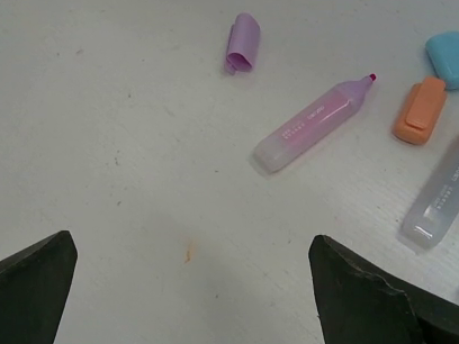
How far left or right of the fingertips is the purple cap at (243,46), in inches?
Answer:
Right by 1.2 inches.
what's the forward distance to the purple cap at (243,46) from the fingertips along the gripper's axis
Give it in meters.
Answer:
0.208 meters.
